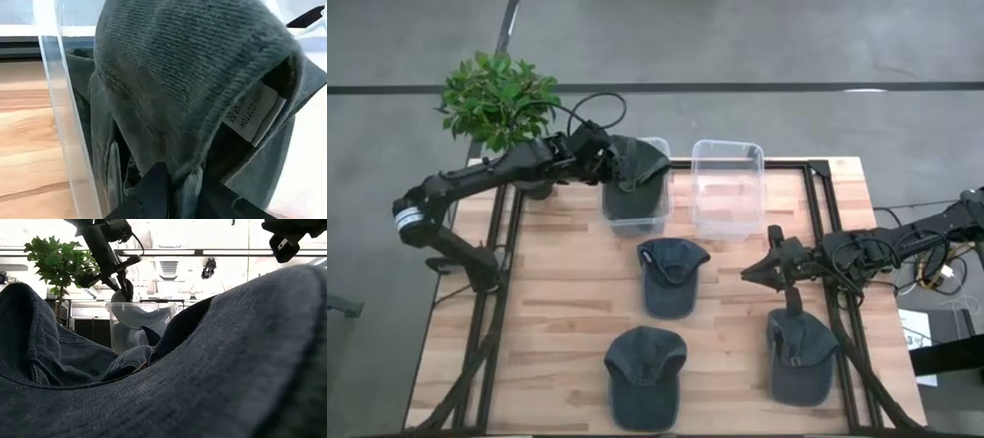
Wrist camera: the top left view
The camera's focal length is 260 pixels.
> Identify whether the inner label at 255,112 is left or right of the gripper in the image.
Right
